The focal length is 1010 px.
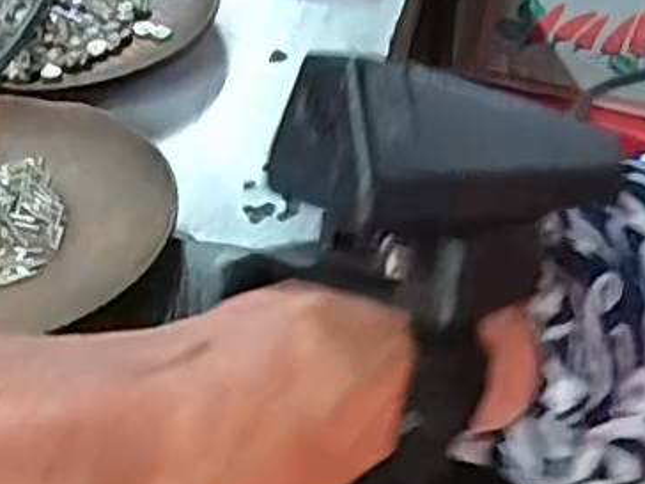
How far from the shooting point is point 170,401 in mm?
169

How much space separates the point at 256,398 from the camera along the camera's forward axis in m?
0.177

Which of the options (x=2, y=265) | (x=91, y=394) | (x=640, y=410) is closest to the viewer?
(x=91, y=394)

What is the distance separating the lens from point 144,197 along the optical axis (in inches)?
11.85

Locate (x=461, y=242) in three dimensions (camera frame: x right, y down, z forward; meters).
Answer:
(0.025, 0.000, 0.187)

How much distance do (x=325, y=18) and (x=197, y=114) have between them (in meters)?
0.067

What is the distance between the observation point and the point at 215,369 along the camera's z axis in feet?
0.589

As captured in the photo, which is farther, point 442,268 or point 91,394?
point 442,268

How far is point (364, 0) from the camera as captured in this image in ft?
1.323

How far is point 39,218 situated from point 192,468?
0.517ft

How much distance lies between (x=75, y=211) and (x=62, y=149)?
29mm

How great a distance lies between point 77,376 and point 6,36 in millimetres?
229

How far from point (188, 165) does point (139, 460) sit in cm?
18.7

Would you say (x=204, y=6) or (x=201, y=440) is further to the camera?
(x=204, y=6)

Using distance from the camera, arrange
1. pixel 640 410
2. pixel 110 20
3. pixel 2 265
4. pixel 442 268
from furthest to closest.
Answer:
pixel 110 20, pixel 2 265, pixel 640 410, pixel 442 268

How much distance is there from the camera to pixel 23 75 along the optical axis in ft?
1.153

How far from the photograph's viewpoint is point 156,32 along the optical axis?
0.373 meters

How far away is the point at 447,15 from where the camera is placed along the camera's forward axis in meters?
0.559

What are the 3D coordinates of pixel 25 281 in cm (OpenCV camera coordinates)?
(-8.5, 1.1, 28.3)

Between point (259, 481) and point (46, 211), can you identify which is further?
point (46, 211)

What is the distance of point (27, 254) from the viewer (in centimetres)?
29.3

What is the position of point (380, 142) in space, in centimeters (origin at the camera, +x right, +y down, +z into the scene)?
(1.0, -1.8, 18.0)
